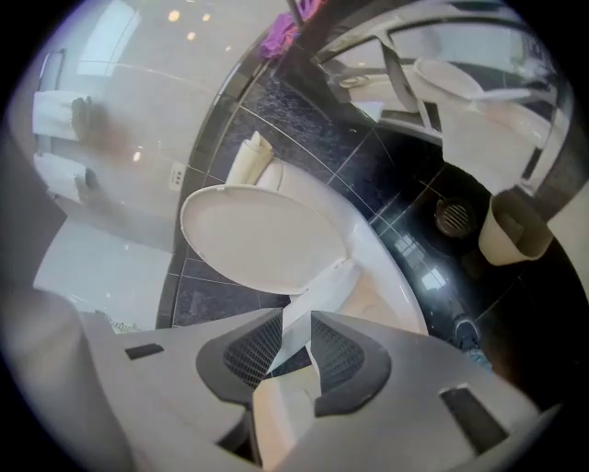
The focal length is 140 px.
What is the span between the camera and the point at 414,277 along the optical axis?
1.736ft

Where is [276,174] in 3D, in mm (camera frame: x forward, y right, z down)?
(332, -48, -165)

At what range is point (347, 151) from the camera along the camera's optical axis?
45.3 cm

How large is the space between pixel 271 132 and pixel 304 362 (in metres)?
1.012

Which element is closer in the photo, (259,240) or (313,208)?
(313,208)

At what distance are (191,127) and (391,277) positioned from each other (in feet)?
2.231

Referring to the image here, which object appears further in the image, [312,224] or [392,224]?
[392,224]

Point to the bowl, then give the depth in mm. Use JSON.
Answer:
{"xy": [398, 293], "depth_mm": 282}

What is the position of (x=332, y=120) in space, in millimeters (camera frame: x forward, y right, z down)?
(362, 120, -387)

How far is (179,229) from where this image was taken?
491mm

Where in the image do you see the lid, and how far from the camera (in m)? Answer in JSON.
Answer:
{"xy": [258, 235], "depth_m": 0.348}

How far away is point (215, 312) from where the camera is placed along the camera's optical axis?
1.749 feet

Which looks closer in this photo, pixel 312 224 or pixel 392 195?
pixel 312 224

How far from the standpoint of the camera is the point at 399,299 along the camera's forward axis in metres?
0.276

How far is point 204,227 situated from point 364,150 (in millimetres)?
614

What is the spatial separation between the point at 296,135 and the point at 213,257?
45.6cm

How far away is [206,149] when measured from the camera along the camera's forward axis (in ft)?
1.097

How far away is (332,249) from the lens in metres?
0.388

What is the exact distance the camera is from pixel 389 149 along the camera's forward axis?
0.471 meters

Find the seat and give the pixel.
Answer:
(325, 288)
